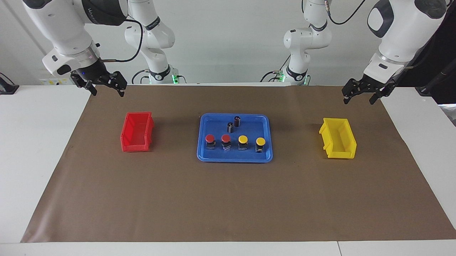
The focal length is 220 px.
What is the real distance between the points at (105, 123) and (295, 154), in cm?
92.6
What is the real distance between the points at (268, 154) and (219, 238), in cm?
39.9
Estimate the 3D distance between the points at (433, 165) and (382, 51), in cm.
74.6
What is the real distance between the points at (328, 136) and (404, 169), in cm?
36.3
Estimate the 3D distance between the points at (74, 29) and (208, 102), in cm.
72.0
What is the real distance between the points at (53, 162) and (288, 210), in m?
1.012
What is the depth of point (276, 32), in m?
1.661
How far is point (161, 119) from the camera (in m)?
1.099
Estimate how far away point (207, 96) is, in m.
1.199
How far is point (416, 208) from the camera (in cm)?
87.0
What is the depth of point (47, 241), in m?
0.770
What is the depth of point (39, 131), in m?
1.037
